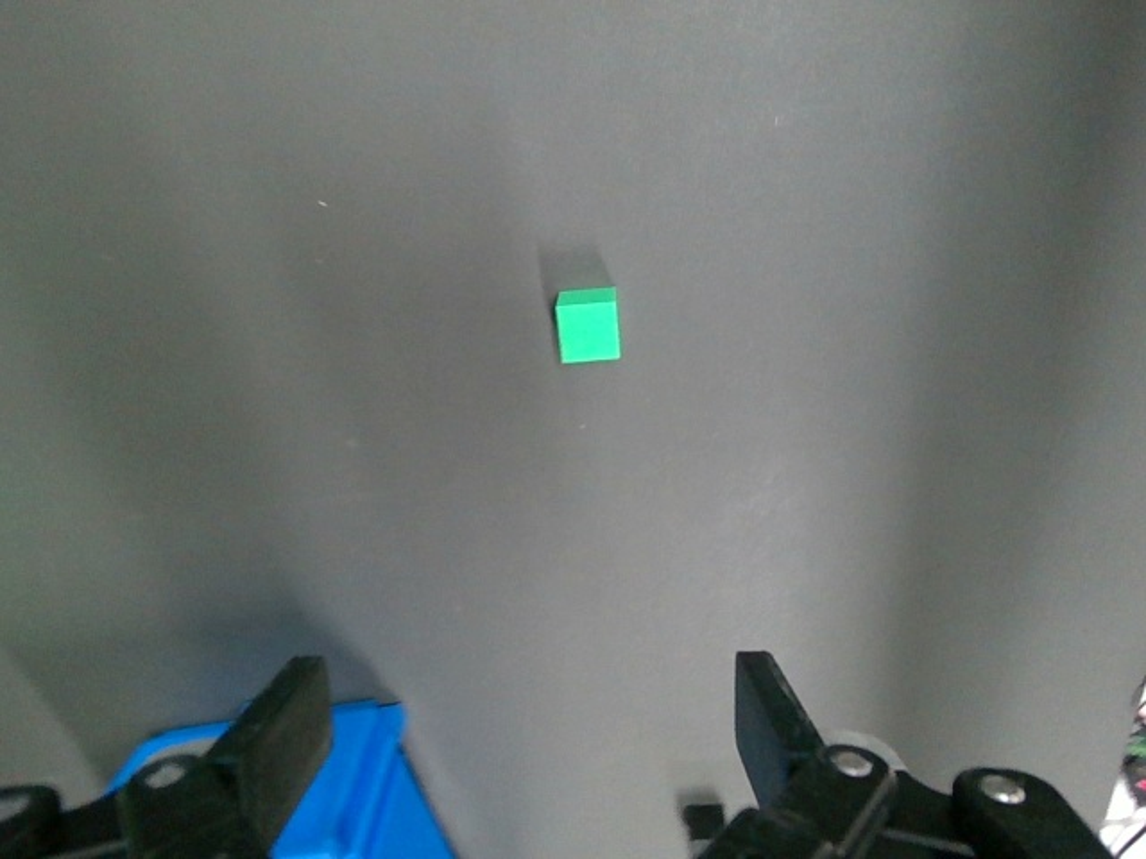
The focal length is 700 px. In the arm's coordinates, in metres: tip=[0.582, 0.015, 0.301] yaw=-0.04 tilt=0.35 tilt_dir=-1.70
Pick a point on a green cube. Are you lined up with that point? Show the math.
Green cube: at (586, 312)
Spot straight below the gripper: (573, 347)
Error right in the picture ≈ 0.008 m
Error up in the picture ≈ 0.021 m
Picture right, in the arm's axes = (cos(yaw), sin(yaw)) = (cos(-0.04), sin(-0.04)) = (0.999, -0.040)
Picture up, in the arm's axes = (-sin(yaw), cos(yaw)) = (0.040, 0.999)
Move = error right × picture right + error up × picture up = 0.008 × (0.999, -0.040) + 0.021 × (0.040, 0.999) = (0.009, 0.021) m
Target = tip + move = (0.582, 0.015) + (0.009, 0.021) = (0.591, 0.036) m
Length of the move = √(0.009² + 0.021²) = 0.023 m
Lined up (within 0.02 m)? 0.023 ≥ 0.02, so no
